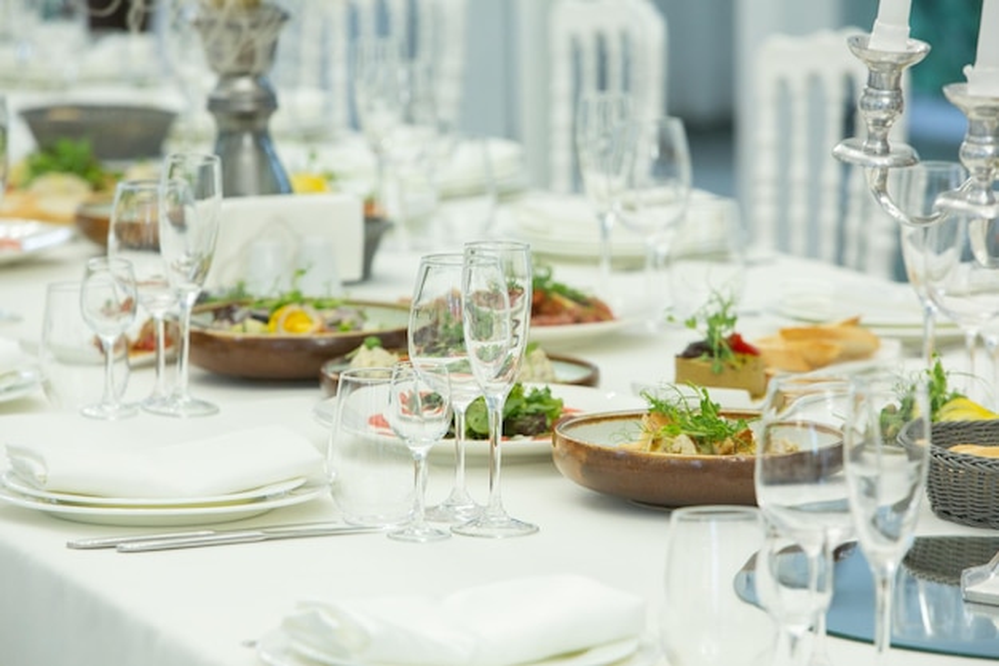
So how long's the appetizer plate near column 655, row 471? Answer in meters. Answer: 0.22 metres
What does the food platter near column 559, row 364 measure lengthwise? Answer in meters. Answer: 0.26 metres
Let me know the depth of the ceramic bowl near column 289, row 347. Answer in meters. Answer: 2.58 metres
I need to know which of the food platter near column 559, row 364 and the appetizer plate near column 655, row 471 is farther from the camera. Answer: the food platter
real length of the cloth napkin near column 166, row 465? Answer in meters. Answer: 0.24 metres
